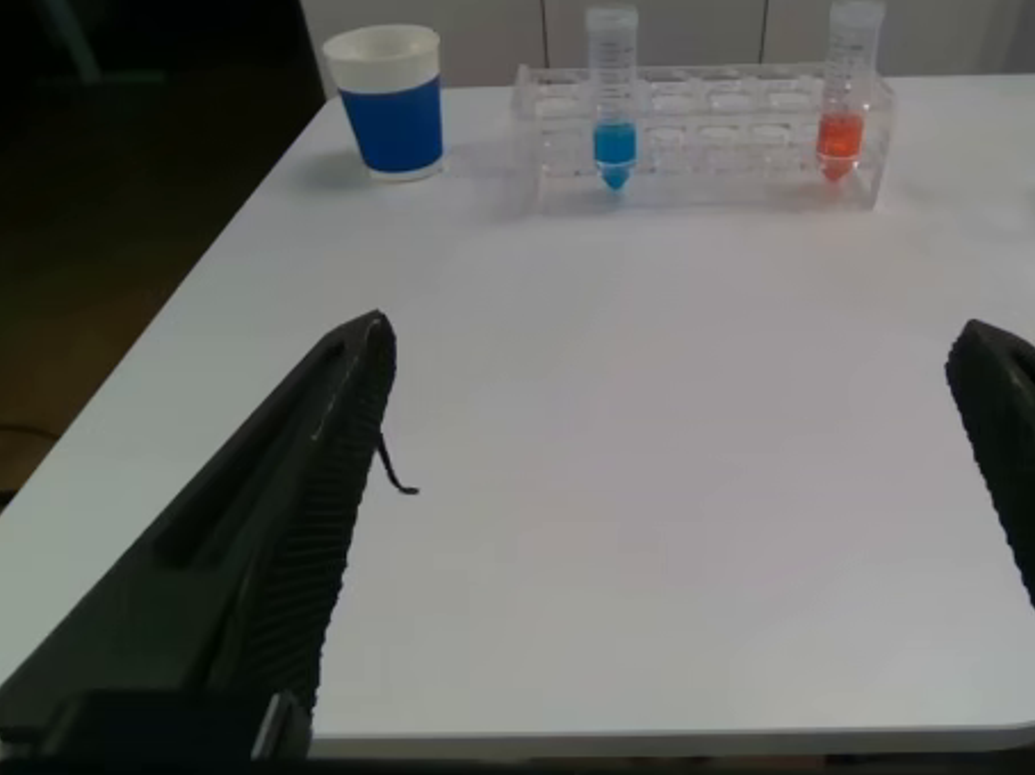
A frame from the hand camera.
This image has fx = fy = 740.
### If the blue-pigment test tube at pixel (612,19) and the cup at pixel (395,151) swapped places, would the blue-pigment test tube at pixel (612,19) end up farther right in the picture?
No

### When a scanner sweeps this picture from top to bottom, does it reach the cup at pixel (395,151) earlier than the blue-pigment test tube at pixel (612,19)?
No

